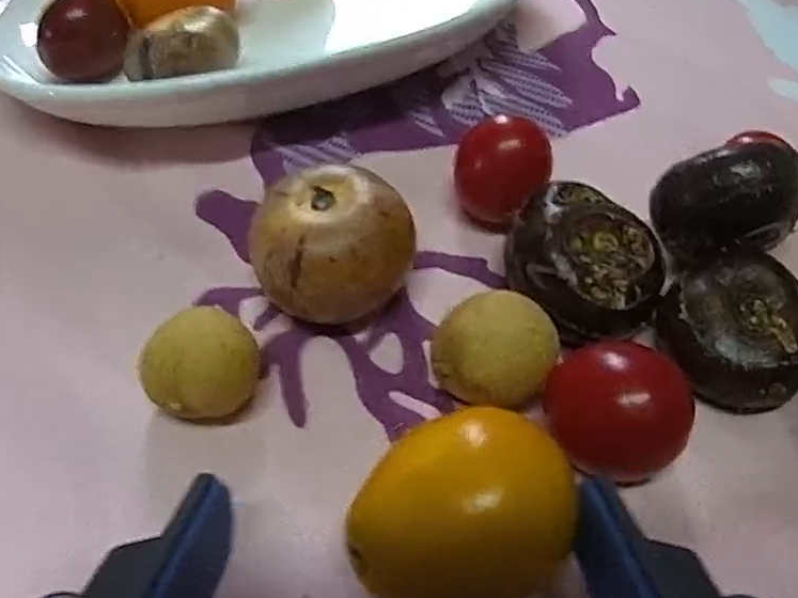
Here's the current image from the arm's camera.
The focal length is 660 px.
Prompt: When handing tools across in bottom-to-top image order, which of the yellow-orange fruit at pixel [463, 512] or the tan fruit at pixel [330, 246] passes over last?
1: the yellow-orange fruit
2: the tan fruit
Response: 2: the tan fruit

Prompt: In image coordinates where x increases rightward, what sign, positive or negative, does the horizontal displacement from the tan fruit at pixel [330, 246] to the yellow-orange fruit at pixel [463, 512] have?
1: positive
2: negative
Response: 1: positive

Prompt: If a robot sorting these two by position mixed up its rule and ordered them left-to-right instead of right-to-left, which comes first, the yellow-orange fruit at pixel [463, 512] or the tan fruit at pixel [330, 246]?
1: the yellow-orange fruit
2: the tan fruit
Response: 2: the tan fruit

Prompt: If a scanner read this picture from top to bottom, which of the yellow-orange fruit at pixel [463, 512] or the tan fruit at pixel [330, 246] would get scanned last?
1: the tan fruit
2: the yellow-orange fruit
Response: 2: the yellow-orange fruit

